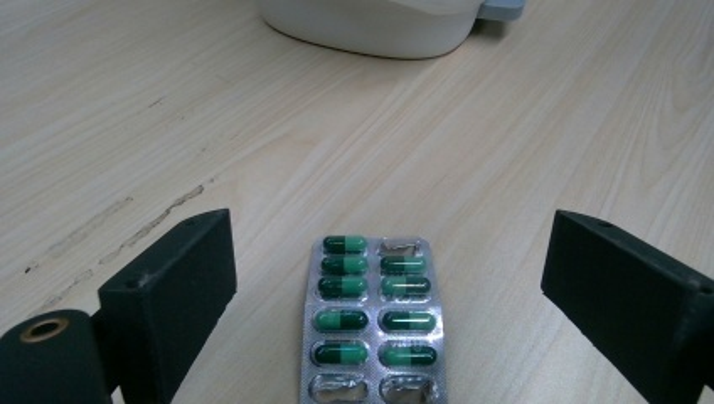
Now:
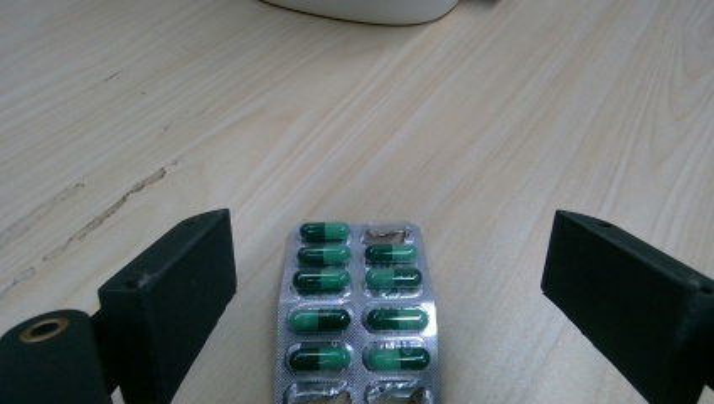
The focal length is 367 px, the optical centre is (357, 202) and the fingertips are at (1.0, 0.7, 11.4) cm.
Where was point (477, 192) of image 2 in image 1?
[481, 212]
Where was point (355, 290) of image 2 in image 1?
[371, 295]
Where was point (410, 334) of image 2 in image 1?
[419, 334]
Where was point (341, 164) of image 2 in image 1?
[358, 184]
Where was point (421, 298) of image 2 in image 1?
[430, 304]
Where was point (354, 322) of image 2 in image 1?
[371, 323]
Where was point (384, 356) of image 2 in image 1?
[397, 352]
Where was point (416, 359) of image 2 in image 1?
[425, 356]
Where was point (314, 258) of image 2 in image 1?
[335, 267]
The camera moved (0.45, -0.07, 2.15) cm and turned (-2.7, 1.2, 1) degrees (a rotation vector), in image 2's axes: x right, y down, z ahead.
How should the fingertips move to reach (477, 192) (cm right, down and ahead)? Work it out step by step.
Same point in image 1: (481, 212)
Lens distortion: small
Without the rotation = (481, 212) rotated by (2.7, -1.2, -1) degrees = (472, 193)
Parallax in x = 472 - 477 = -5 px, too small to triangulate
Depth ≈ 17.9 cm
Right of the camera = (x - centre x) · depth / focal length = (477 - 357) · 17.9 / 367 = 5.9 cm
Down from the camera = (y - centre y) · depth / focal length = (192 - 202) · 17.9 / 367 = -0.5 cm
Offset = (right, down, depth) - fingertips = (5.9, -0.5, 17.9) - (1.0, 0.7, 11.4) = (4.9, -1.2, 6.5) cm
Between the fingers? no
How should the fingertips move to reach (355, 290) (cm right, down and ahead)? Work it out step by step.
Same point in image 1: (371, 295)
Lens distortion: small
Without the rotation = (371, 295) rotated by (2.7, -1.2, -1) degrees = (365, 277)
Parallax in y = 277 - 290 = -13 px
Pixels from centre = 277 - 202 = 75 px
Depth = (focal length · move down - pixels from centre · move ahead) / parallax = (367 · (-0.07) - 75 · 2.15) / (-13) = (-25.69 - 161.25) / (-13) = -186.94 / (-13) = 14.4 cm
Right of the camera = (x - centre x) · depth / focal length = (355 - 357) · 14.4 / 367 = -0.1 cm
Down from the camera = (y - centre y) · depth / focal length = (290 - 202) · 14.4 / 367 = 3.5 cm
Offset = (right, down, depth) - fingertips = (-0.1, 3.5, 14.4) - (1.0, 0.7, 11.4) = (-1.1, 2.8, 3.0) cm
Between the fingers? no
